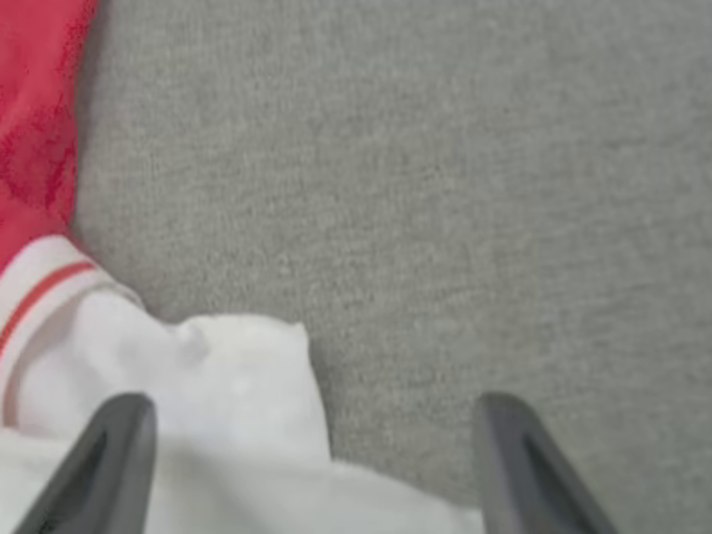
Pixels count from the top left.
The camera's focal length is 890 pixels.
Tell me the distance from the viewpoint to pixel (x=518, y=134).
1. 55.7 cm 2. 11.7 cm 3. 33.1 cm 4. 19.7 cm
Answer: 4
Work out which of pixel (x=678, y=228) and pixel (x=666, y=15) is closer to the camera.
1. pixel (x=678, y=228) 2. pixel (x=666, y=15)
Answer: 1
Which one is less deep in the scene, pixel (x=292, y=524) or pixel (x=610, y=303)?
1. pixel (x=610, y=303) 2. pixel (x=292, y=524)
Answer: 2
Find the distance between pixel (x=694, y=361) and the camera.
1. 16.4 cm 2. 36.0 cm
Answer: 1
